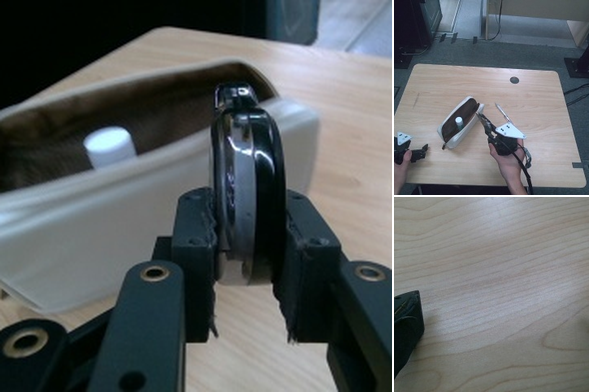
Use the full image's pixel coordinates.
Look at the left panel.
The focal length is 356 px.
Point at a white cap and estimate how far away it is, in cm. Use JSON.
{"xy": [110, 148], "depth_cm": 18.8}
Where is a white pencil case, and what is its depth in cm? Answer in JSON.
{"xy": [61, 219], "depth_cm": 16.5}
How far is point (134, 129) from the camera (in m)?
0.24
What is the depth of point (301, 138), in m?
0.20
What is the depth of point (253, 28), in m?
1.41
